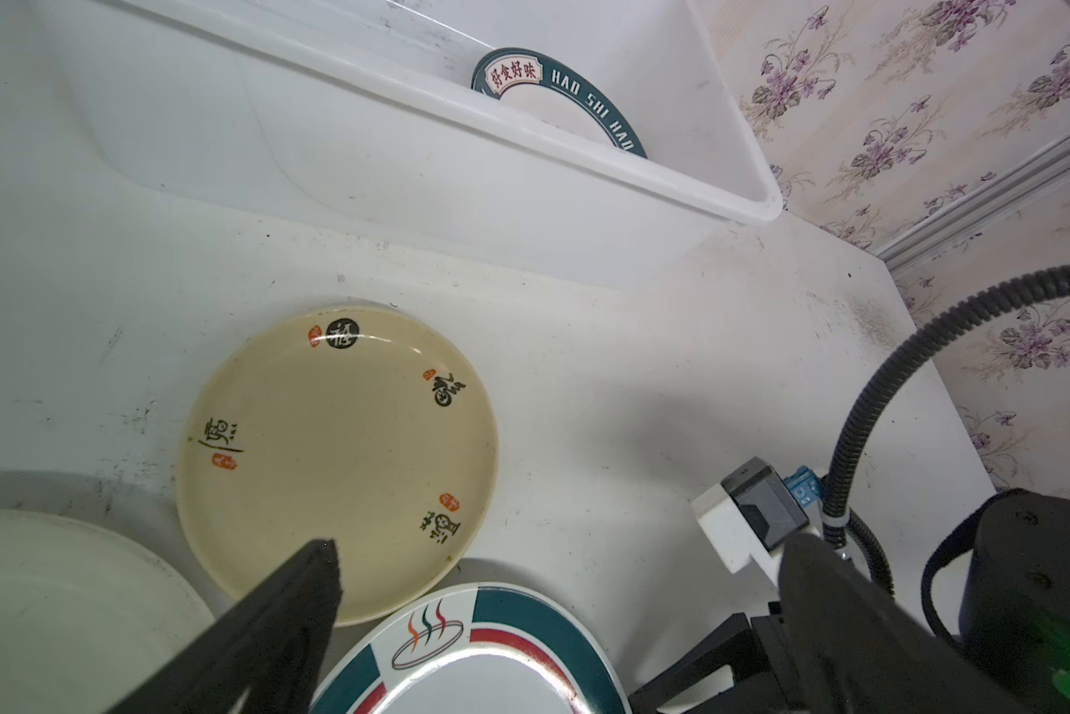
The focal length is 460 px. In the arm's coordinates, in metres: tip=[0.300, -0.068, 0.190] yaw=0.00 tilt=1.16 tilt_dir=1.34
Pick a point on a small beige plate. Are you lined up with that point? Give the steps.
Small beige plate: at (337, 456)
Spot straight below the gripper: (398, 614)
Gap right in the image ≈ -0.044 m
Gap up in the image ≈ 0.065 m
Image right, in the arm's axes = (cos(yaw), sin(yaw)) = (cos(0.00), sin(0.00)) = (1.000, 0.000)
Image up, in the arm's axes = (-sin(yaw), cos(yaw)) = (0.000, 1.000)
Move = gap right × image right + gap up × image up = -0.044 × (1.000, 0.000) + 0.065 × (0.000, 1.000) = (-0.044, 0.065) m
New position = tip + move = (0.300, -0.068) + (-0.044, 0.065) = (0.256, -0.003) m
Distance to move = √((-0.044)² + 0.065²) = 0.078 m
Lined up (within 0.02 m)? 0.078 ≥ 0.02, so no
